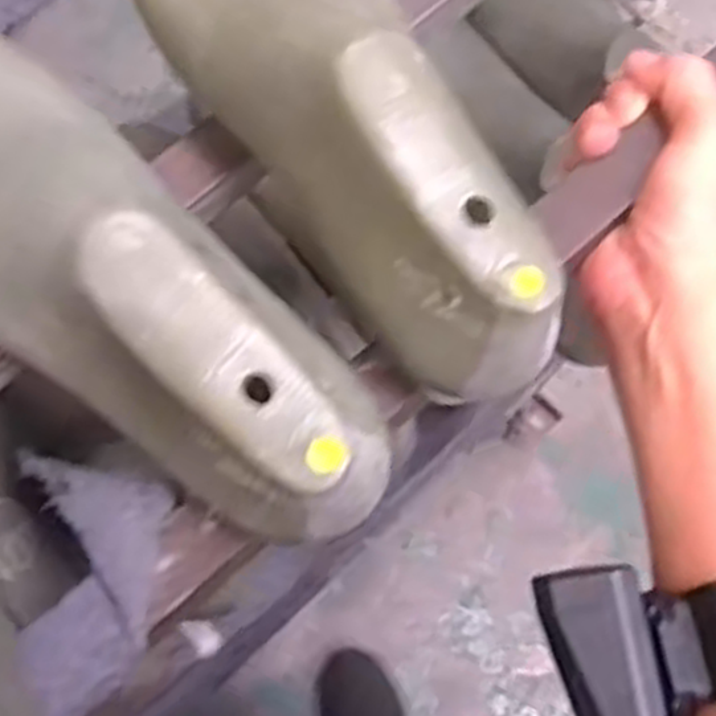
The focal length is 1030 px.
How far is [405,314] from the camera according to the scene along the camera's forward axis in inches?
13.54

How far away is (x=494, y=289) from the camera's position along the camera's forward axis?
30.8cm

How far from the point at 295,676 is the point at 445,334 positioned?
1.133 meters

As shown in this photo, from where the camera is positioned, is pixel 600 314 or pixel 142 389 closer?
pixel 142 389

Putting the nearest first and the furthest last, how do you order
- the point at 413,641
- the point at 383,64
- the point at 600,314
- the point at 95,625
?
the point at 383,64 → the point at 95,625 → the point at 600,314 → the point at 413,641

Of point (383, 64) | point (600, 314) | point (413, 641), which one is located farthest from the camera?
point (413, 641)

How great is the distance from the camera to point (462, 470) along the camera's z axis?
1.408m

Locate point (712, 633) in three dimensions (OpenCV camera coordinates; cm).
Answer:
(11.5, 9.0, 35.4)

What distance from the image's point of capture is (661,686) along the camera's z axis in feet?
1.161

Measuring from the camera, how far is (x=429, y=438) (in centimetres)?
58.8

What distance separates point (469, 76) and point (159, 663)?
1.198 ft

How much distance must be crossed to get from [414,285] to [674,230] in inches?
4.45

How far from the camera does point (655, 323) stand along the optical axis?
0.388 m

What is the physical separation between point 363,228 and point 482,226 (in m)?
0.045

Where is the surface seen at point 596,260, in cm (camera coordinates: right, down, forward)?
(9.2, -3.9, 41.1)

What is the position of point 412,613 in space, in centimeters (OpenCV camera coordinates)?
(7.0, 33.9, 140.5)

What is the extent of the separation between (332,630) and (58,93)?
1.138 m

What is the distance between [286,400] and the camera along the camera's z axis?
294mm

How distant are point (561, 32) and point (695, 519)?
0.365 m

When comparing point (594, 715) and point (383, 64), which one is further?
point (594, 715)

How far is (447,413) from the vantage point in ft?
1.944

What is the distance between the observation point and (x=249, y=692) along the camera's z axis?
4.504 ft
